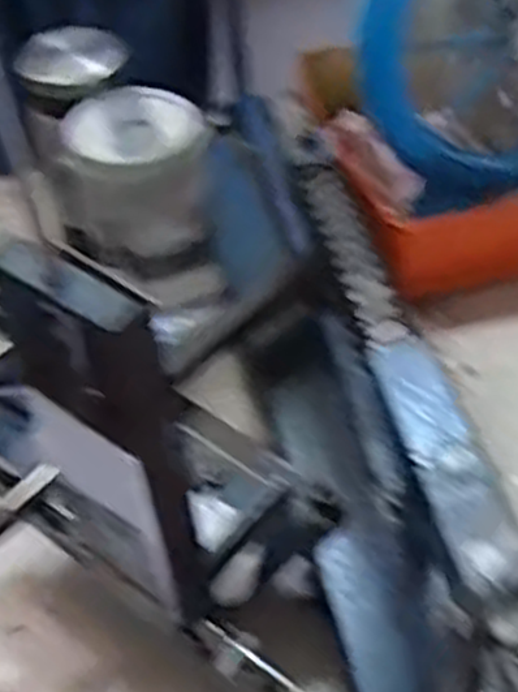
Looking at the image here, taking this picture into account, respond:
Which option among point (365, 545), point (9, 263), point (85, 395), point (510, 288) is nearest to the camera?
point (9, 263)

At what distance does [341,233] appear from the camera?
19.99 inches

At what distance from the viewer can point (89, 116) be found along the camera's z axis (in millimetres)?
611

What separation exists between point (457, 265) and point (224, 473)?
0.265m

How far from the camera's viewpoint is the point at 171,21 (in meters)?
0.852

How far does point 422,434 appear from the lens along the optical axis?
1.358ft

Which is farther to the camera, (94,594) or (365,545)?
(94,594)

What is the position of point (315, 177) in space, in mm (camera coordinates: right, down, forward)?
(30, -89, 548)

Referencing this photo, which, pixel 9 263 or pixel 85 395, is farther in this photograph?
pixel 85 395

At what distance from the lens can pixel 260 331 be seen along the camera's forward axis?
2.022 ft

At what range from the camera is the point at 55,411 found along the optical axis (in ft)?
1.280

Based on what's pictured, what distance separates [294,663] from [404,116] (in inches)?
15.26

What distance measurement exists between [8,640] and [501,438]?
30.8 cm

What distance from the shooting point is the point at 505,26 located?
70.4 cm

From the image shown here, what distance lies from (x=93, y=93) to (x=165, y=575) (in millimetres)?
335

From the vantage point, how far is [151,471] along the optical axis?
1.243 ft

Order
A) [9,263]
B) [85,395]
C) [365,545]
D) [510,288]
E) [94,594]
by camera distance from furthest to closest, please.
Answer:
[510,288], [94,594], [365,545], [85,395], [9,263]

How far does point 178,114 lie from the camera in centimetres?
61.1

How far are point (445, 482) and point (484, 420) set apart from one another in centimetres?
24.4

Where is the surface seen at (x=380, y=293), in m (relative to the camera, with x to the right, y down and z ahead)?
(0.058, -0.024, 0.484)

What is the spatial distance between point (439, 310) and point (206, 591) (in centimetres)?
30.6

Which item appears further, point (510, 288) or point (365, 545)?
point (510, 288)

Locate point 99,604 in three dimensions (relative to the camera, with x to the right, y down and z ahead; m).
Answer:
(-0.086, 0.139, 0.548)
